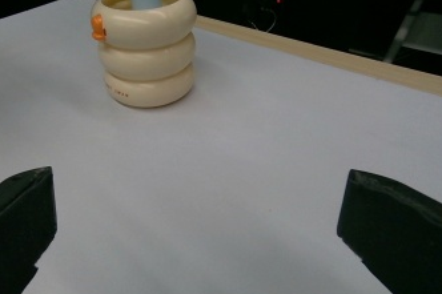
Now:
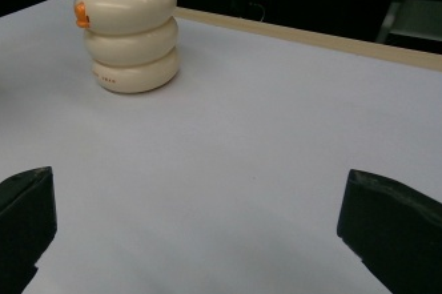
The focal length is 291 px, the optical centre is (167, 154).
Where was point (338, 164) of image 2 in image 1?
hidden
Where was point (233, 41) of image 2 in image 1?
[249, 56]
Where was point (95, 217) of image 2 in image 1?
[104, 242]
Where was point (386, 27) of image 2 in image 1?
[399, 40]
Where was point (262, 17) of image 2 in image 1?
[273, 25]
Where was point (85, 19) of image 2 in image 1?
[102, 32]
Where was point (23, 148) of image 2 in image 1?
[32, 161]
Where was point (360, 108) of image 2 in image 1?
[379, 137]
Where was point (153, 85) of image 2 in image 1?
[167, 101]
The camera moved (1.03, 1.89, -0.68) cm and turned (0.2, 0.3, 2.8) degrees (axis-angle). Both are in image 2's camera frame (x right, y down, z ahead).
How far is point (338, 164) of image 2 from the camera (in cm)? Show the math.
In image 1: hidden, so can't triangulate
Depth ≈ 22.3 cm
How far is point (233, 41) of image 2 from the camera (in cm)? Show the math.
In image 1: (249, 56)
Lens distortion: small
With the camera's turn undone = (249, 56) rotated by (-0.2, -0.3, -2.8) degrees = (242, 53)
Disparity in y = 53 − 41 = 12 px
Pixels from centre = 53 − 154 = -101 px
Depth = (focal length × move down − pixels from centre × move ahead) / disparity = (291 × 1.89 − (-101) × (-0.68)) / 12 = (549.99 − 68.68) / 12 = 481.31 / 12 = 40.1 cm
